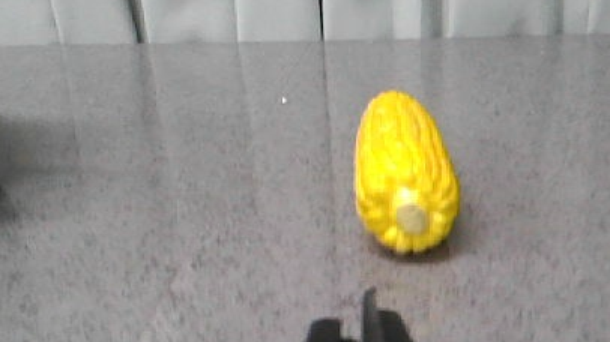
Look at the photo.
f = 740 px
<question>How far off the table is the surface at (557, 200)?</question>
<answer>0.000 m</answer>
